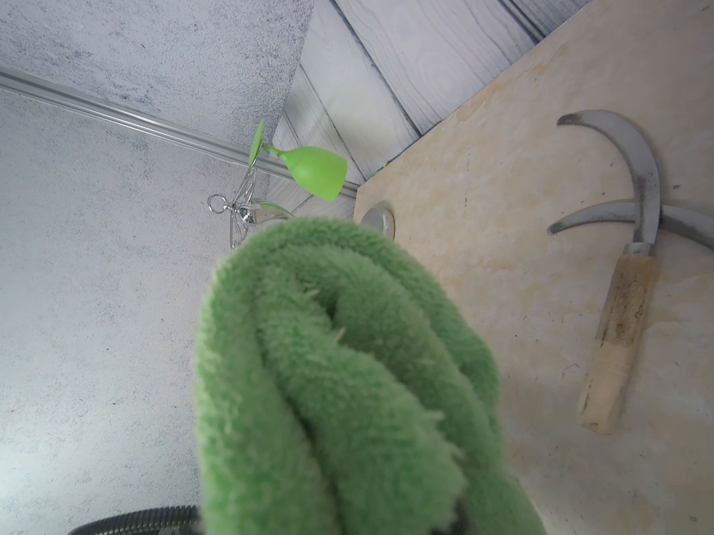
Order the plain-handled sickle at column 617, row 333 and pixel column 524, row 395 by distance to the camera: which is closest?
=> plain-handled sickle at column 617, row 333
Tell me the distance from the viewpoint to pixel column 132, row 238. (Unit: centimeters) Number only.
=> 61.6
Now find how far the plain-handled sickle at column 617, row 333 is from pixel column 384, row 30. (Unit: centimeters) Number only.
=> 40.5
